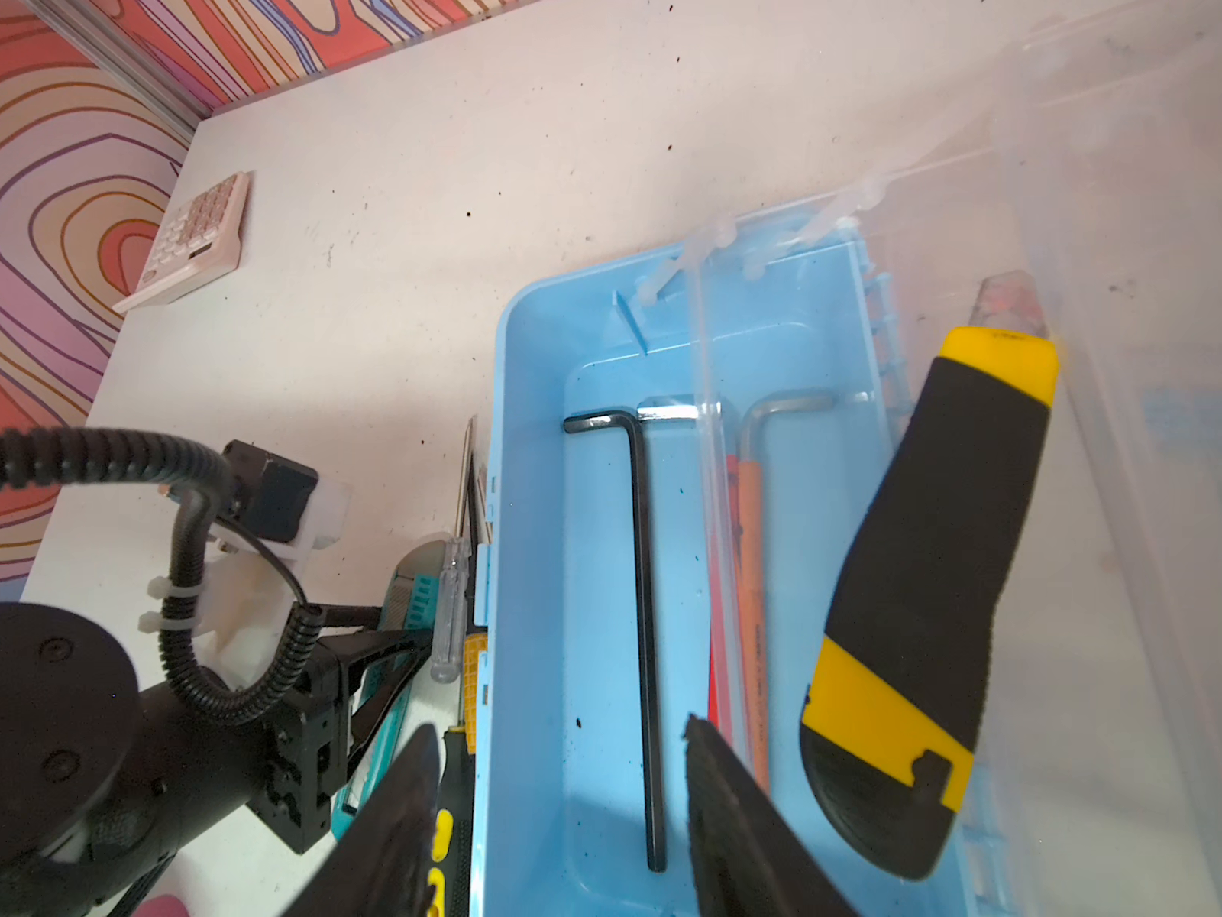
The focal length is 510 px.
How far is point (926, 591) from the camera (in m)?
0.14
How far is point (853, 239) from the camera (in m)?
0.19
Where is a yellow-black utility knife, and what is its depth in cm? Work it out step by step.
Position in the image: (896, 695)
Edge pixels: (862, 854), (978, 327)
Size in pixels = sqrt((978 - 862)^2 + (854 - 327)^2) = 540 px
Real size ≈ 14.3 cm
Distance from the camera = focal length * real size / size in pixels = 510 * 14.3 / 540 = 13.5 cm
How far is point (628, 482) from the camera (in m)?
0.28
